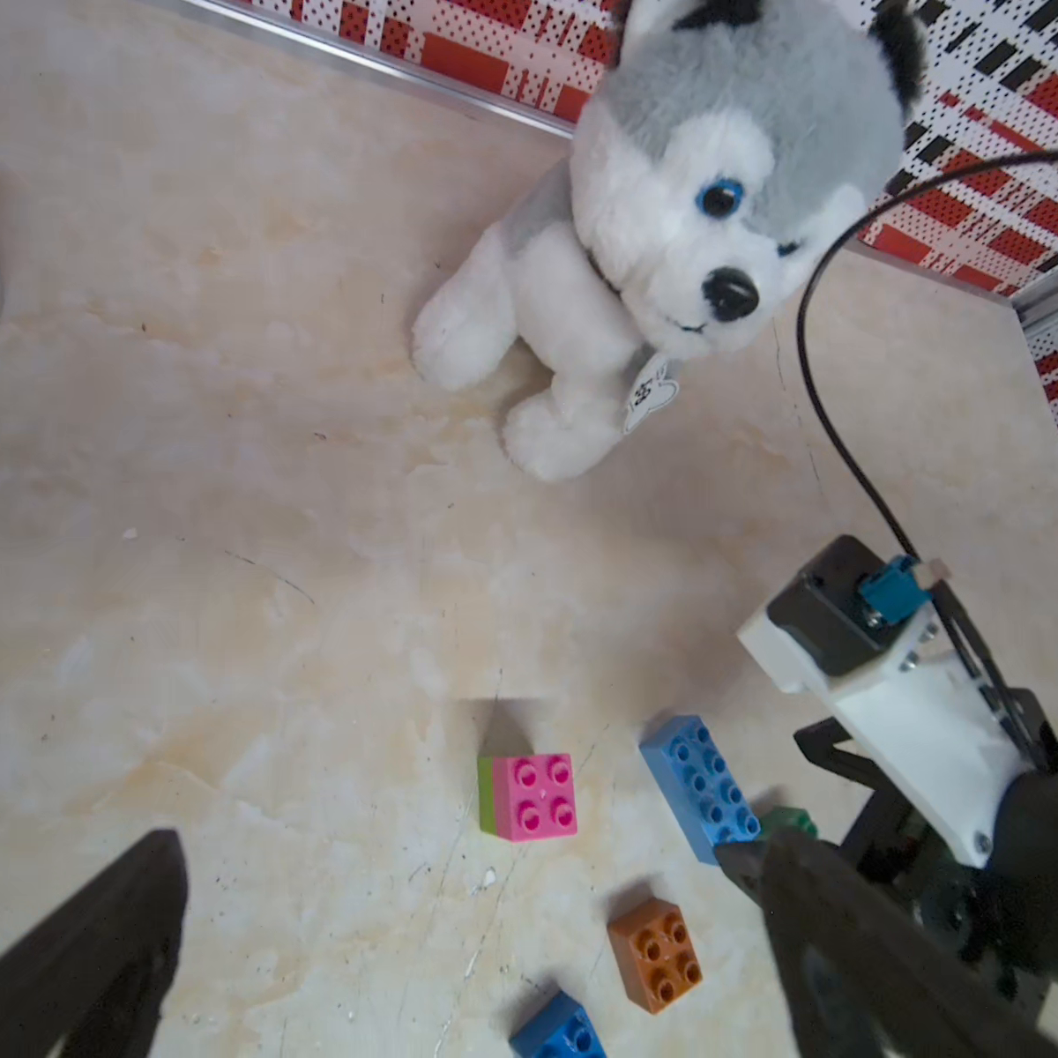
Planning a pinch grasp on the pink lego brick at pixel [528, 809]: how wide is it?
43 millimeters
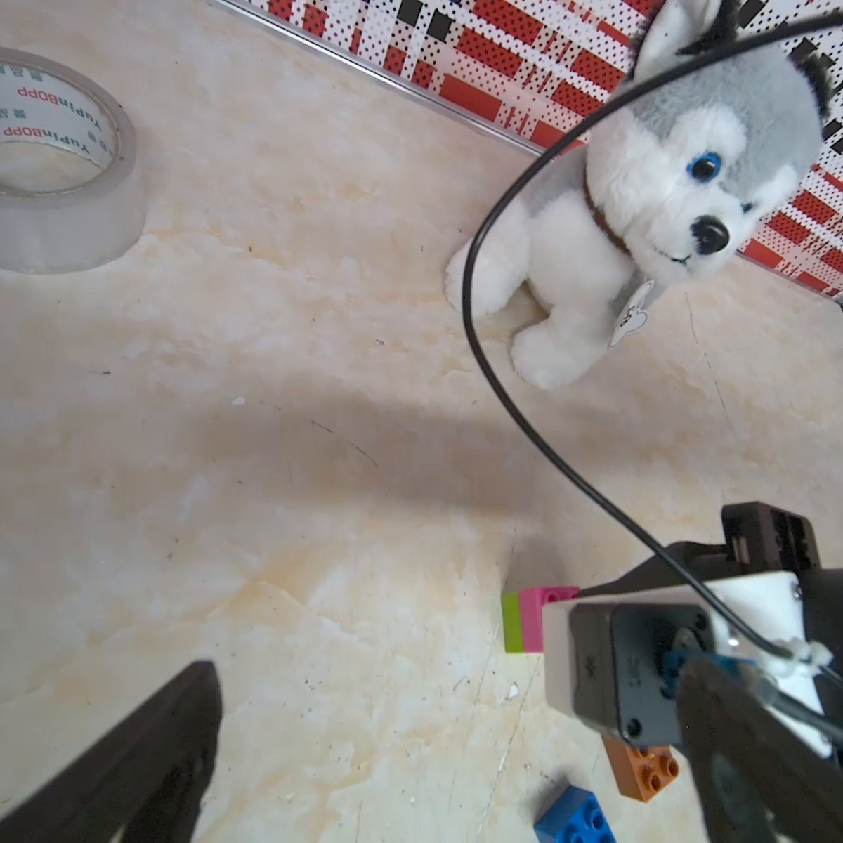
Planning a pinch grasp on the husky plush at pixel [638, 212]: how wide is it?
97 millimeters
